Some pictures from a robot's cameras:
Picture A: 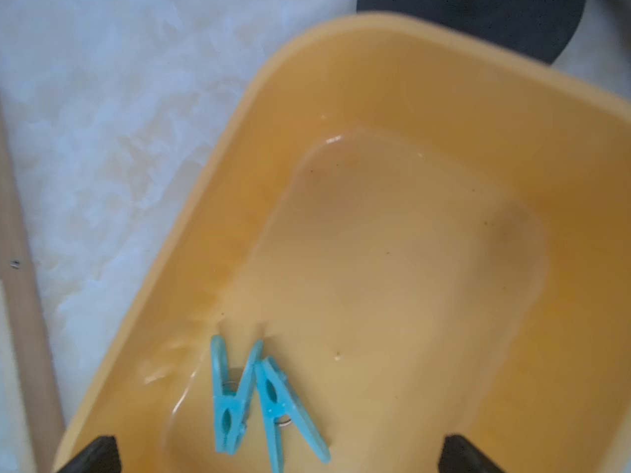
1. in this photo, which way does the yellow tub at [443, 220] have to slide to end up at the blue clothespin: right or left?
left
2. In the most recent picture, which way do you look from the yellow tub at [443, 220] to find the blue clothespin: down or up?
down
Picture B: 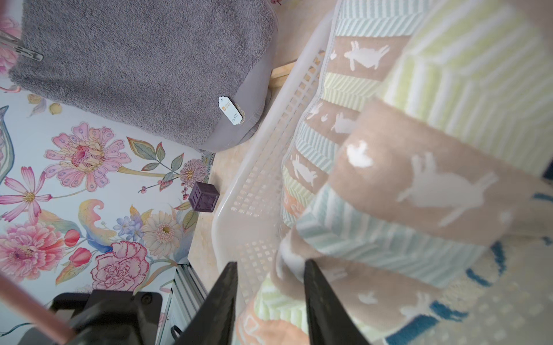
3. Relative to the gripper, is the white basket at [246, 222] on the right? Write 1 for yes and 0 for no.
0
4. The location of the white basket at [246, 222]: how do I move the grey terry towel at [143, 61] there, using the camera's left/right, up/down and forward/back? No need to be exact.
right 201 millimetres, then down 267 millimetres, then back 50 millimetres
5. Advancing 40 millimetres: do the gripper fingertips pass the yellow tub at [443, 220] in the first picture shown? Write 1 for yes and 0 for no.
0
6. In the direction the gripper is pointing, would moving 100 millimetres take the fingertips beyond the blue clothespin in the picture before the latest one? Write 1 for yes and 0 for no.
1
